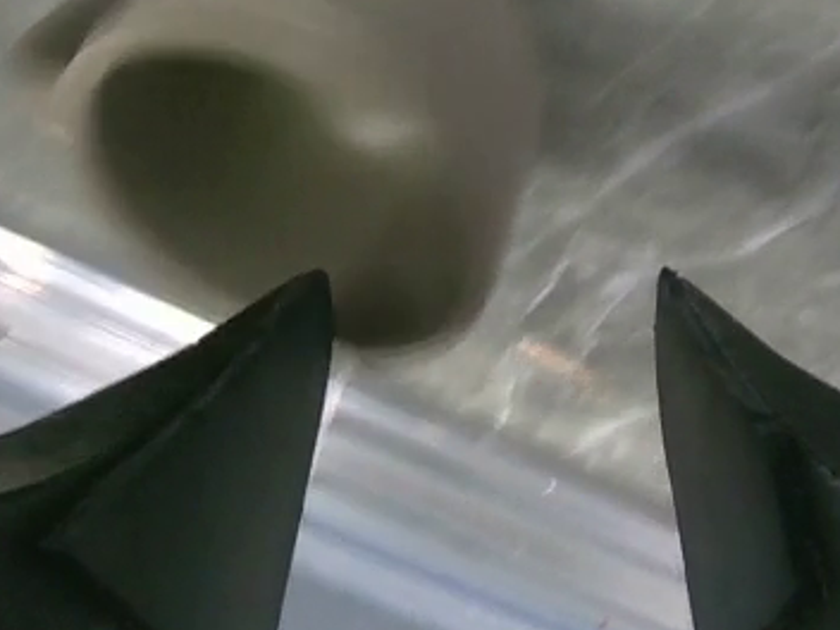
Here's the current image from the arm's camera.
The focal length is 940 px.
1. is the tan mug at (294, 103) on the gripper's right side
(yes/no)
no
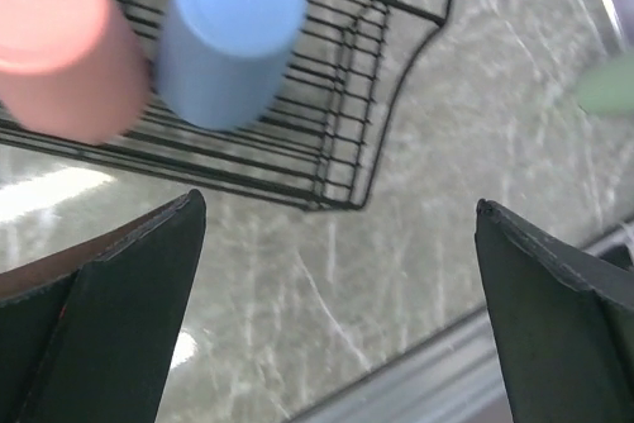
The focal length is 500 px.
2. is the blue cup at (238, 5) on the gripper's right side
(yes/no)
no
